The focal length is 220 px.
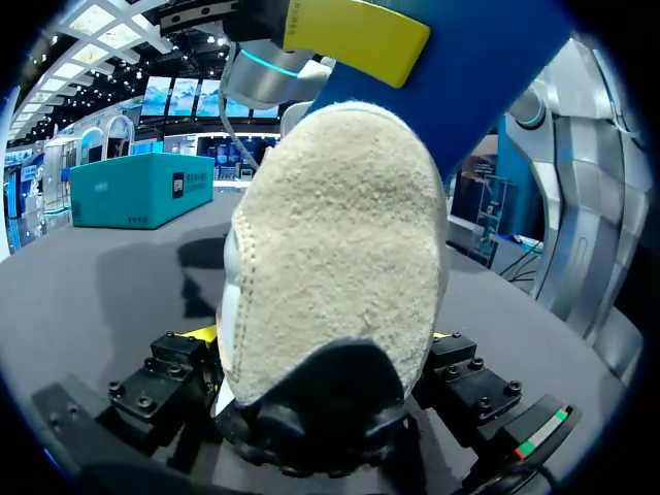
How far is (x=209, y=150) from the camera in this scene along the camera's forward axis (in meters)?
4.341

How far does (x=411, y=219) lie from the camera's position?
0.167 feet

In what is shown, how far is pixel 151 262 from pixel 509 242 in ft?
4.229

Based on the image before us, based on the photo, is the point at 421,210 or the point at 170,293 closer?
the point at 421,210

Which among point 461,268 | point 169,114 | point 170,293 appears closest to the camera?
point 170,293

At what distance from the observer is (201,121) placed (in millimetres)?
4181

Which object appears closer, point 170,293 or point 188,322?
point 188,322

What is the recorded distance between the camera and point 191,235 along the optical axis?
306mm

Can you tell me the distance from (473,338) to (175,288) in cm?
27.4

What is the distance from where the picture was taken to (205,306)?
156mm

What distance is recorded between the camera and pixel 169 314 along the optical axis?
0.136m

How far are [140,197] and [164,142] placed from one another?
5.984 m

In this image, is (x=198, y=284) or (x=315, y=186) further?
(x=198, y=284)

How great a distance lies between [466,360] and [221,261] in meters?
0.252

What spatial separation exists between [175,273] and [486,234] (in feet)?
8.603

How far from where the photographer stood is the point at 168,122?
393.1 cm

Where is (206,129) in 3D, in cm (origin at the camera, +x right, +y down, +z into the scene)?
(-290.9, -293.1, 430.9)

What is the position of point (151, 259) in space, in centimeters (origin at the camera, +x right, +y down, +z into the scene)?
(-21.4, 1.5, 20.9)

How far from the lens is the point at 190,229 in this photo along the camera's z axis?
1.097ft

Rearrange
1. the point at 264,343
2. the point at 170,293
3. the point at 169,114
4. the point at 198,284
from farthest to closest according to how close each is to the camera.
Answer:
1. the point at 169,114
2. the point at 198,284
3. the point at 170,293
4. the point at 264,343

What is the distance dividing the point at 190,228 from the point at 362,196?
1.253 ft

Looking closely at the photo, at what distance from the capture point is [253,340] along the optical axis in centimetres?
4.5

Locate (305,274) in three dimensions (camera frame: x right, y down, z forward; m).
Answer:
(-0.004, 0.006, 0.047)
